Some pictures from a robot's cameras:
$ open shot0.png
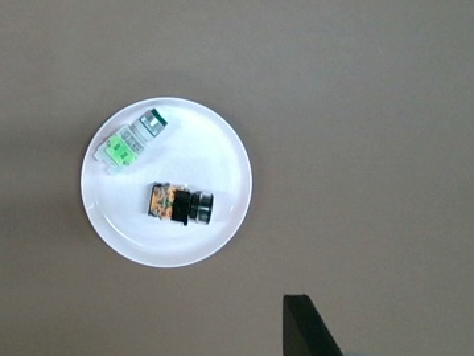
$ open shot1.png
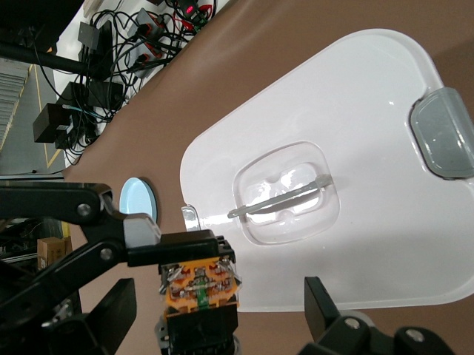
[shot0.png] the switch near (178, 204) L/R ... right
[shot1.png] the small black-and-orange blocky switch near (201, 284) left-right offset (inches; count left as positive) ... 0.2
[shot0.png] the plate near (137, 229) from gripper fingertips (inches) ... 16.1
